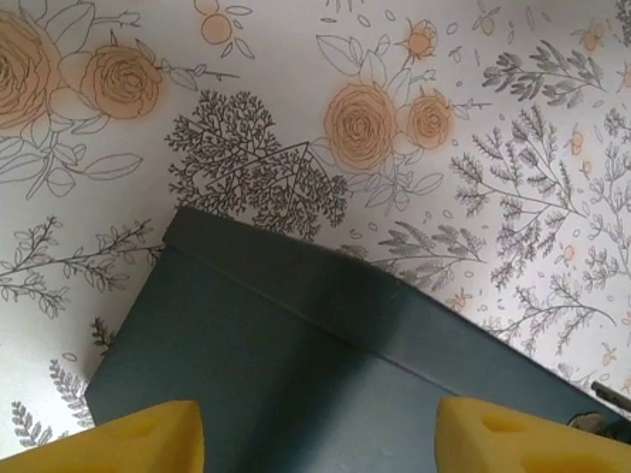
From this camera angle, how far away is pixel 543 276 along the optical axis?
33.1 cm

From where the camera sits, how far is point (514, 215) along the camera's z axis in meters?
0.31

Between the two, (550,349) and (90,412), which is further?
(550,349)

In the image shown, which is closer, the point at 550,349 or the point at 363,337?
the point at 363,337

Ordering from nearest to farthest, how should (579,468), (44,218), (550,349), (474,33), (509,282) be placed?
1. (579,468)
2. (44,218)
3. (474,33)
4. (509,282)
5. (550,349)

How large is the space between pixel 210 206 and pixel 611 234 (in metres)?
0.28

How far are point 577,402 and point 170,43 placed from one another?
0.581 ft

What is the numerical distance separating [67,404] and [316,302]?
0.14 metres

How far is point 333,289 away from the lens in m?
0.11

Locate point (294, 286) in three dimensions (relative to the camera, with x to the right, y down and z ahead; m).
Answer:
(-0.004, 0.011, 0.117)

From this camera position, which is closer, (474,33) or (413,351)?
(413,351)

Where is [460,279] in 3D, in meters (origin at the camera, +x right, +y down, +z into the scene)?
(0.077, 0.023, 0.295)

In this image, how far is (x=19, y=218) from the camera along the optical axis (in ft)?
0.60

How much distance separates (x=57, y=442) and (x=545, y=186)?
0.31m

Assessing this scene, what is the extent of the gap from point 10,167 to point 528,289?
0.27 metres

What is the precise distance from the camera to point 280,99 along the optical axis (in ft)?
0.75

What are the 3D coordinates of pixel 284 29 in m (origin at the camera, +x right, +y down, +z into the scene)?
(-0.013, -0.086, 0.227)

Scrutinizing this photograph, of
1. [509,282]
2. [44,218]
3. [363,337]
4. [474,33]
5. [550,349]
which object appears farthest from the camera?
[550,349]

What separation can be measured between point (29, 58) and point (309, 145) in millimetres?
112

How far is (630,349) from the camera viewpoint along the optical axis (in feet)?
1.28

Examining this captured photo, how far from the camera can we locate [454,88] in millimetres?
279

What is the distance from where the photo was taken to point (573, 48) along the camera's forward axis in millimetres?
325

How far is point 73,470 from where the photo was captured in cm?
7.1
